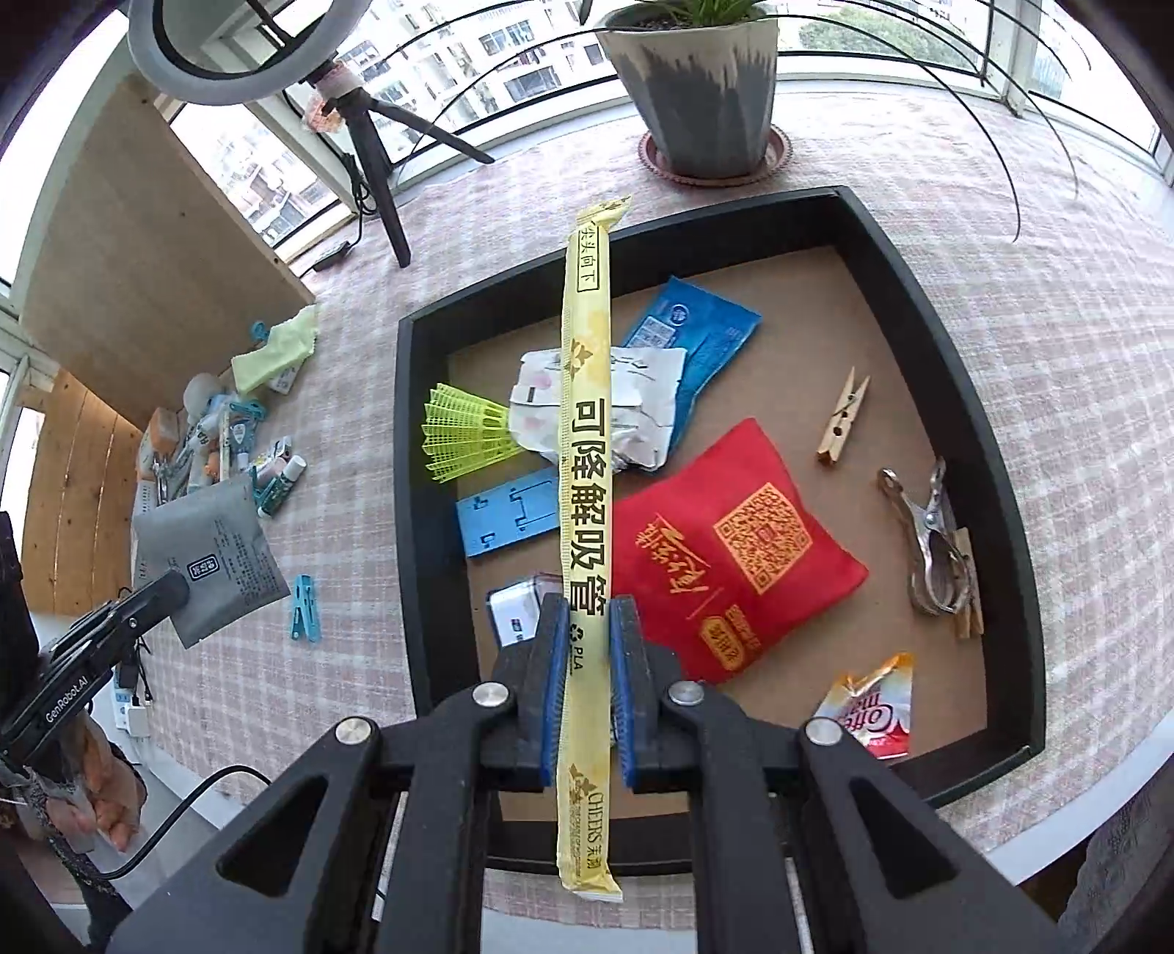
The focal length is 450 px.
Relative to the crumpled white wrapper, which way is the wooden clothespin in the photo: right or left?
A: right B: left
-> A
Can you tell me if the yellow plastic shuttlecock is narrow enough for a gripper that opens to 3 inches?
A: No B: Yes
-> B
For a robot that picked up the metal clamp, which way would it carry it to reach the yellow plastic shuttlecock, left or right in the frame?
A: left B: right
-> A
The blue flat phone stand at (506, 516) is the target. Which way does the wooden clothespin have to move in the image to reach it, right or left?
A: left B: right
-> A
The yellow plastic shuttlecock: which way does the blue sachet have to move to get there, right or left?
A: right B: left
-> B
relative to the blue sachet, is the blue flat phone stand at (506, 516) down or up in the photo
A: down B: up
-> A
